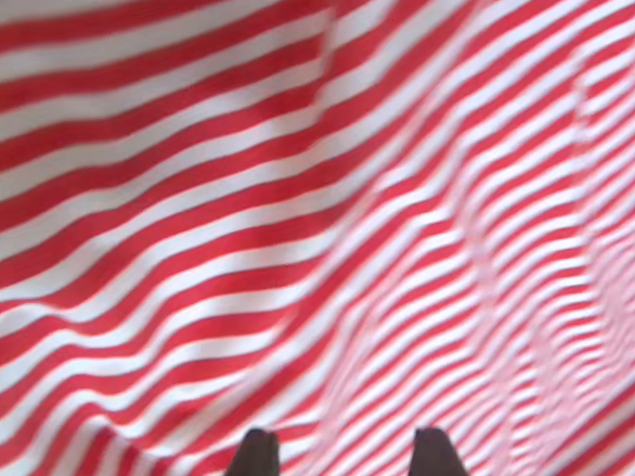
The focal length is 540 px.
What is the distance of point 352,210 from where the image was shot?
14.9 centimetres

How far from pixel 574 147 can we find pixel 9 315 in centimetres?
16.5

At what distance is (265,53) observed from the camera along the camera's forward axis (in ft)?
0.405

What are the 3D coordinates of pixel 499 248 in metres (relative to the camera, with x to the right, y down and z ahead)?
(0.060, 0.002, 0.177)

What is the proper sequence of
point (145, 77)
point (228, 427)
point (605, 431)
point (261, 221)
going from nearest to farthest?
point (145, 77) < point (261, 221) < point (228, 427) < point (605, 431)

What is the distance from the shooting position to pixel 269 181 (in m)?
0.138

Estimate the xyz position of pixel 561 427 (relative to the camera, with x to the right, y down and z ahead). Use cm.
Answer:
(10.8, 7.6, 24.6)

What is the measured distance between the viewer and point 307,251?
0.150m

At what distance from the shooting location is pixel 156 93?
4.66 inches

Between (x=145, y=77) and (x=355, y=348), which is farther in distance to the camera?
(x=355, y=348)

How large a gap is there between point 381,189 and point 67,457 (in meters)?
0.103

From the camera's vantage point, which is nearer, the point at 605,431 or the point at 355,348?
the point at 355,348

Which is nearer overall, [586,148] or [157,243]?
[157,243]

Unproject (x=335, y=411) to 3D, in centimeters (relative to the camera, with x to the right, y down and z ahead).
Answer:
(0.6, 5.0, 18.2)

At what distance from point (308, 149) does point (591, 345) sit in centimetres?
15.6

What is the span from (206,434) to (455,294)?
0.085 m

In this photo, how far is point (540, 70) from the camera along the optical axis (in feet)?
0.503

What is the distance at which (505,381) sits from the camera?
0.689 ft

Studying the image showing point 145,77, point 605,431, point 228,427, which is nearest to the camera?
point 145,77

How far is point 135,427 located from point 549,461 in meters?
0.187

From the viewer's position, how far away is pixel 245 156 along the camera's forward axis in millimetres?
132

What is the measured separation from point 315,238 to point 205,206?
0.103 ft

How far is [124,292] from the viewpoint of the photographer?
136mm
